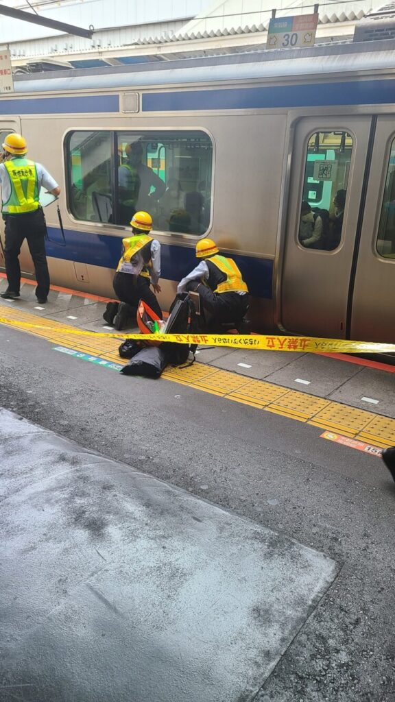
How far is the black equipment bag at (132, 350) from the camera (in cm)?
539.1
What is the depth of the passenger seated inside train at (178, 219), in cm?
634.4
